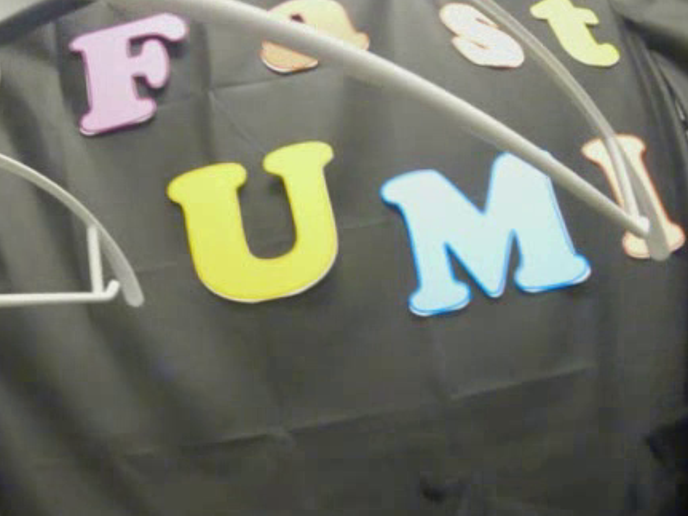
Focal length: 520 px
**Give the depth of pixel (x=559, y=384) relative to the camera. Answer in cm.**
75.0 centimeters

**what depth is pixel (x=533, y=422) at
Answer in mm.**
738 millimeters

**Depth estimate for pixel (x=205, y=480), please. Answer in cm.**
69.6 centimeters

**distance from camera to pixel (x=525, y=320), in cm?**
78.3 centimeters

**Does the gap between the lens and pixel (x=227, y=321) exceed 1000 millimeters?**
No

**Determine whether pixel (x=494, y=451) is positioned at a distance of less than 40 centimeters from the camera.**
No

